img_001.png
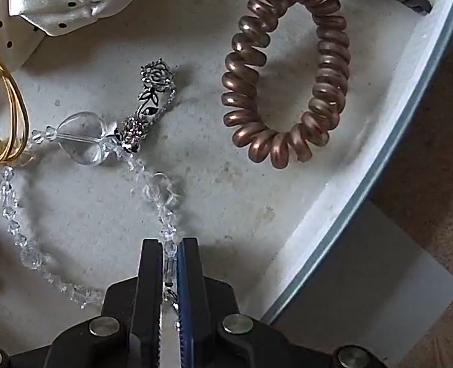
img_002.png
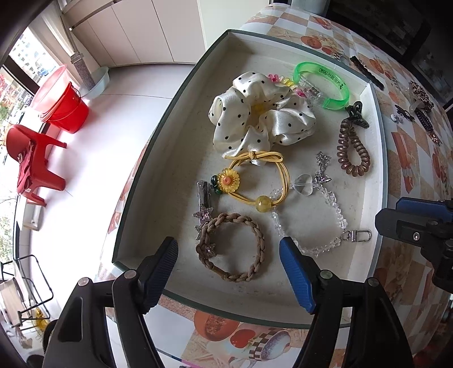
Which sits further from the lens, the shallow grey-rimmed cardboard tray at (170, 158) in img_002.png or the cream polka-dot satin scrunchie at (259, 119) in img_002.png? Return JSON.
{"result": "shallow grey-rimmed cardboard tray"}

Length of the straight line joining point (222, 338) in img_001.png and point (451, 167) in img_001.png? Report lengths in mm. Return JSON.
{"result_mm": 104}

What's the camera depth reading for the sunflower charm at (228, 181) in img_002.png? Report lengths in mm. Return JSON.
{"result_mm": 134}

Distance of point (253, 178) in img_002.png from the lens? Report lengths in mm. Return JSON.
{"result_mm": 146}

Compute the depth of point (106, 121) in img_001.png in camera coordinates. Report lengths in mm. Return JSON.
{"result_mm": 126}

